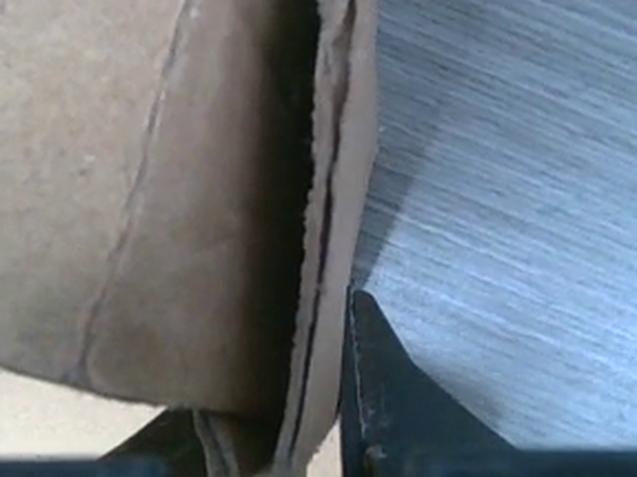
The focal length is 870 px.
<question>Is the spot at pixel x=484, y=80 further back in the scene than the spot at pixel x=74, y=140? (yes/no)</question>
<answer>yes</answer>
<question>what is the distance from camera to the spot at pixel x=531, y=43 minus the distance to the spot at pixel x=223, y=429
Measure in m. A rough figure will do.</question>
<answer>0.14</answer>
<question>What's the z-distance of the spot at pixel x=400, y=43 from the camera (m)? A rough figure will do.</question>
<answer>0.23</answer>
<question>In terms of distance to the camera, which is greater: the spot at pixel x=405, y=216 or the spot at pixel x=109, y=103?</question>
<answer>spot at pixel x=405, y=216</answer>
<question>What's the 3D distance the spot at pixel x=405, y=216 to the spot at pixel x=223, y=429 (m)? A rough figure will do.</question>
<answer>0.16</answer>
<question>Taking depth into account, what's the distance between the spot at pixel x=531, y=43 and the spot at pixel x=74, y=140 (m)? A rough figure will do.</question>
<answer>0.17</answer>
